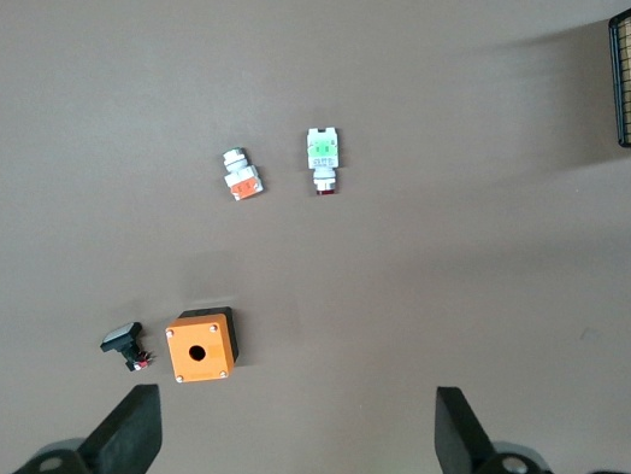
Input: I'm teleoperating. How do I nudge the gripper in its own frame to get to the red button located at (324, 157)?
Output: right: 6 mm / up: 123 mm / forward: 423 mm
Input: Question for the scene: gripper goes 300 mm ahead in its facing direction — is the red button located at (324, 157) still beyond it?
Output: yes
